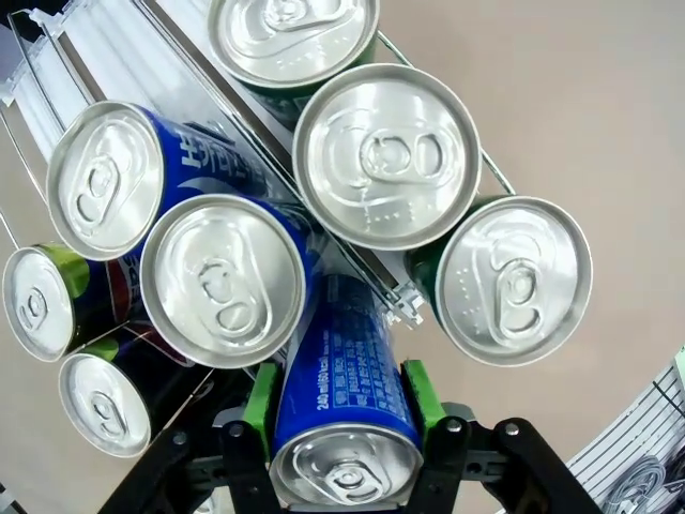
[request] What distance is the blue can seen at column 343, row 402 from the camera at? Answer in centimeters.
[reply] Approximately 10.4 centimeters.
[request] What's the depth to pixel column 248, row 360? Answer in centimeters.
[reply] Somewhere near 11.1 centimeters.
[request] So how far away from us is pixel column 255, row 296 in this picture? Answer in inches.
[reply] It's about 4.3 inches away.
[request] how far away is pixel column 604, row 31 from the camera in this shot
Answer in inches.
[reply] Somewhere near 8.5 inches.
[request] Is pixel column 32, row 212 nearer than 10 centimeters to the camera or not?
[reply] No.
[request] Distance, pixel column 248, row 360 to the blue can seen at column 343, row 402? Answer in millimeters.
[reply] roughly 31 millimeters
